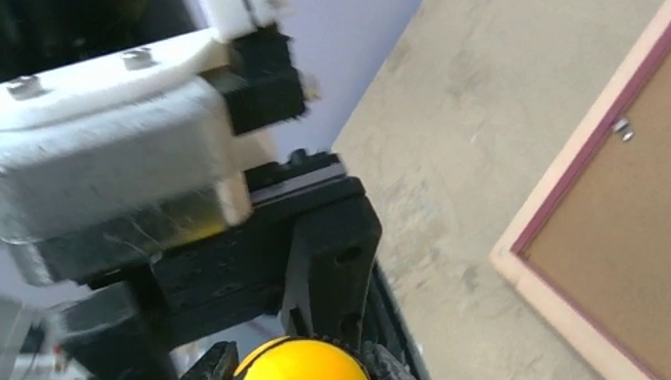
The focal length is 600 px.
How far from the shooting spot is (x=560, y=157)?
1.280ft

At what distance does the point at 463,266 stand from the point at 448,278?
0.056ft

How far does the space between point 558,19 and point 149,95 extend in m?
0.453

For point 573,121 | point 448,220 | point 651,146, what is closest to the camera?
point 651,146

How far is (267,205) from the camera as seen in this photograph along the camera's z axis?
0.515ft

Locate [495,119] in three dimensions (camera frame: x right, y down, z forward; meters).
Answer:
(0.130, -0.057, 0.505)

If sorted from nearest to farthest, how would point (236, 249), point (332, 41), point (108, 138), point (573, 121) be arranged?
point (108, 138) → point (236, 249) → point (573, 121) → point (332, 41)

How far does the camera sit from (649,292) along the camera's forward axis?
309 mm

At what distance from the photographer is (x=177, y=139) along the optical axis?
4.03 inches

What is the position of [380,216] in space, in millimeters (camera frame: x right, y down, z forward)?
(45, 28, 604)

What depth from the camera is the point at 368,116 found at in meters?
0.742

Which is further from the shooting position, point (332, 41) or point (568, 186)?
point (332, 41)

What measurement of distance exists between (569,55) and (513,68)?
0.062 metres

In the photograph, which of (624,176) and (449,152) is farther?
(449,152)

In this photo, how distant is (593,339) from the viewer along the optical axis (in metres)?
0.307

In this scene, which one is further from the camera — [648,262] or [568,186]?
[568,186]

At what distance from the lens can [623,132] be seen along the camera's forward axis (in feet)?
1.208

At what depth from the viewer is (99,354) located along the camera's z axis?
14.6cm

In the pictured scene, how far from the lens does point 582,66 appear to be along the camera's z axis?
17.30 inches

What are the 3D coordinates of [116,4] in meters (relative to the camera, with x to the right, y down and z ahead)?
(-0.062, -0.052, 0.172)

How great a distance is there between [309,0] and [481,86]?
0.953ft

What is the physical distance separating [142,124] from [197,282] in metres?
0.078

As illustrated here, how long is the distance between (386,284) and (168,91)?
1.525 feet
